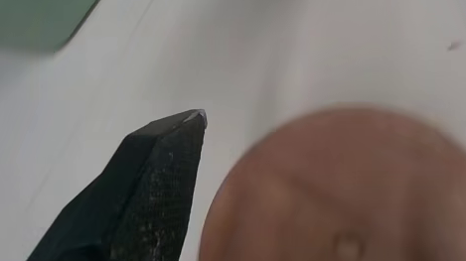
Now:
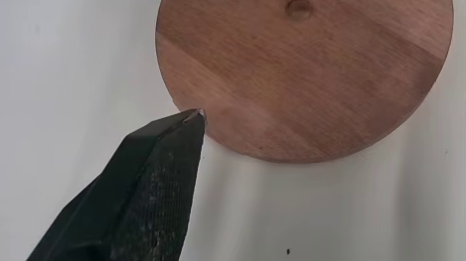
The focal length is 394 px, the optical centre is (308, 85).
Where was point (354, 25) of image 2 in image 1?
out of view
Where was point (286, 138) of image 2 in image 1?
out of view
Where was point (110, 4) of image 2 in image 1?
hidden
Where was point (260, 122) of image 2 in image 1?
out of view
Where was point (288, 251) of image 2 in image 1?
out of view
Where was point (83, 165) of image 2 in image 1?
out of view
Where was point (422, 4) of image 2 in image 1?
out of view
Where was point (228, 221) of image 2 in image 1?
out of view
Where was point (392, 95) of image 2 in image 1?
out of view
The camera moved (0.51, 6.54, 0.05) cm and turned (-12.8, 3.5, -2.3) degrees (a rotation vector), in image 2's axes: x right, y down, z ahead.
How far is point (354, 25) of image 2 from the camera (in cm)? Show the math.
Match in image 1: out of view, so can't triangulate
Depth ≈ 17.8 cm
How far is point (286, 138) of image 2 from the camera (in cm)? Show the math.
Match in image 1: out of view, so can't triangulate
Depth ≈ 16.1 cm
